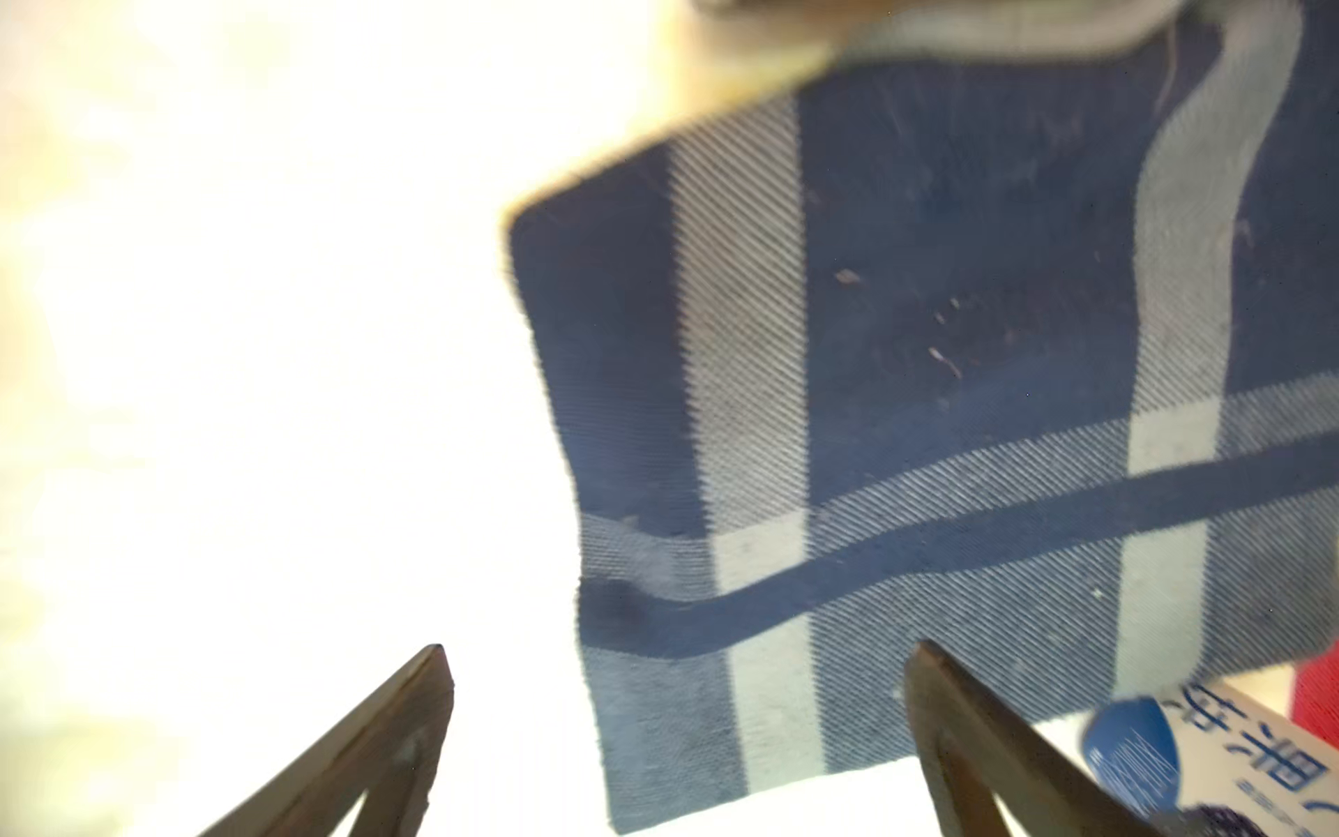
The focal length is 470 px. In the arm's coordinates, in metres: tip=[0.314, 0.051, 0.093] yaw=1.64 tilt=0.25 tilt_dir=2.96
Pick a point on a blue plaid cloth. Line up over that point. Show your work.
Blue plaid cloth: pixel (942, 362)
Where the gripper would land: (661, 533)
Offset right in the picture: about 0.080 m
Offset up in the picture: about 0.054 m
Picture right, in the arm's axes = (cos(yaw), sin(yaw)) = (cos(1.64), sin(1.64)) = (-0.069, 0.998)
Picture up, in the arm's axes = (-sin(yaw), cos(yaw)) = (-0.998, -0.069)
Move = offset right * picture right + offset up * picture up = 0.080 * (-0.069, 0.998) + 0.054 * (-0.998, -0.069) = (-0.059, 0.076) m
Target = tip + move = (0.314, 0.051) + (-0.059, 0.076) = (0.255, 0.127) m
Distance to move = sqrt((-0.059)^2 + 0.076^2) = 0.096 m
Lined up to begin with (within 0.02 m)? 0.096 >= 0.02, so no
